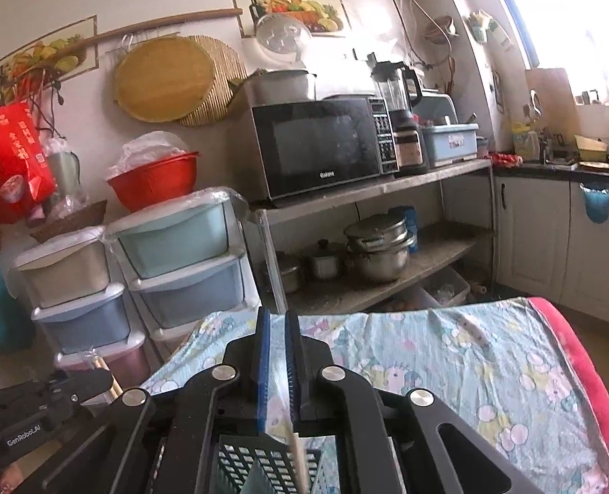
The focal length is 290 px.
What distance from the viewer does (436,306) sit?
1.017 meters

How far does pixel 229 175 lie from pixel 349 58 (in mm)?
818

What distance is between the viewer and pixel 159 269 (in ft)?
2.234

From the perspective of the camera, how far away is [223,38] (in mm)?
893

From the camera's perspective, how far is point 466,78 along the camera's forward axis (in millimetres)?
1260

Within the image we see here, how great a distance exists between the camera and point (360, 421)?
0.059 m

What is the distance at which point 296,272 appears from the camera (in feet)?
3.402

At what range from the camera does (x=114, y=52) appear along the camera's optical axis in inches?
28.17

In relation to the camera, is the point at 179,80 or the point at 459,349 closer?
the point at 459,349

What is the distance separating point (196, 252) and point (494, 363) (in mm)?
702

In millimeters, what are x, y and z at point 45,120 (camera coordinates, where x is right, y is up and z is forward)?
(-940, 477, 652)

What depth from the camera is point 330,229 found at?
47.93 inches

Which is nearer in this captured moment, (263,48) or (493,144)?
(263,48)

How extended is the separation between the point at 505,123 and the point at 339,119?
1.332 m

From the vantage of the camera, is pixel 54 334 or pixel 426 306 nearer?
pixel 54 334

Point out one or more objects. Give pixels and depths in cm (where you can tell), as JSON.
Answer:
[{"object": "microwave", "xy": [320, 144], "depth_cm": 77.2}, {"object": "table stand stacked pastel drawers", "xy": [181, 261], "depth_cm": 69.6}, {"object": "caddy", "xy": [269, 472], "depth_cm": 20.4}, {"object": "chopsticks", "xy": [301, 467]}]

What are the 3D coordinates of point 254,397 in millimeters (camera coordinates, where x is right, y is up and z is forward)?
(-13, -42, 72)

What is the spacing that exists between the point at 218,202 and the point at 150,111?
1.635 feet
